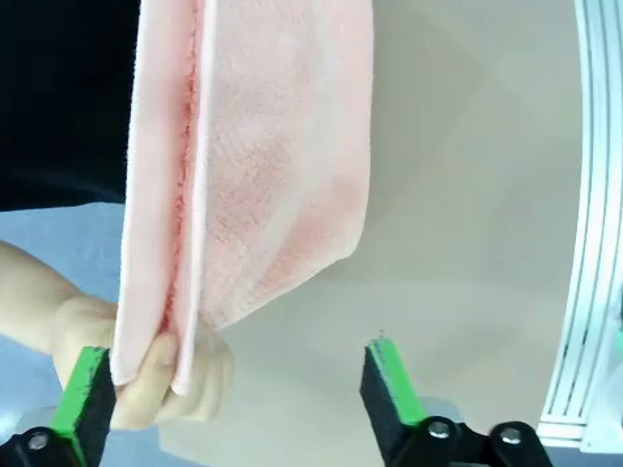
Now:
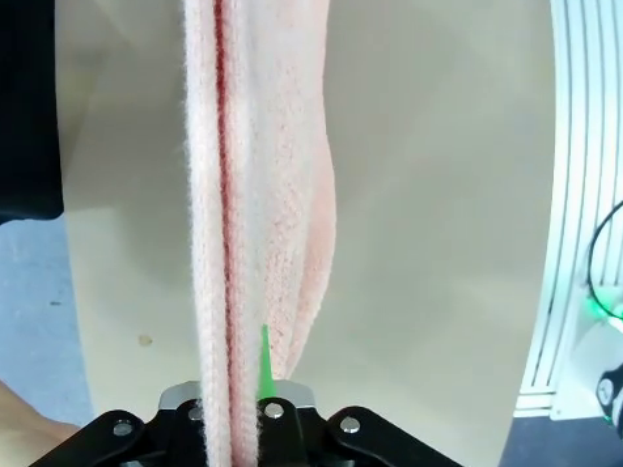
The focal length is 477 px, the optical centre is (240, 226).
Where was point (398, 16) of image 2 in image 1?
[446, 61]
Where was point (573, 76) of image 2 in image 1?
[612, 120]
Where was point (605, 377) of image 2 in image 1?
out of view
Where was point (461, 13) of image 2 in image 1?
[499, 59]
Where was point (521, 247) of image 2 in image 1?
[548, 268]
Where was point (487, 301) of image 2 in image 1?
[515, 315]
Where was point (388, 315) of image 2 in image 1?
[426, 321]
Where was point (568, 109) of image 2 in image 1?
[606, 150]
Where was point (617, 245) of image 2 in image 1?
out of view
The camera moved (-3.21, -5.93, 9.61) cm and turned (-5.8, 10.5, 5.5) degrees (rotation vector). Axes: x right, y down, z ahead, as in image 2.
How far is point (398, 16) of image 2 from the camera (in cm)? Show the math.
In image 1: (446, 61)
Lens distortion: too large to triangulate
Depth ~ 45.6 cm
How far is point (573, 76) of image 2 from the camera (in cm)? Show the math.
In image 1: (612, 120)
Lens distortion: too large to triangulate
Depth ~ 53.7 cm
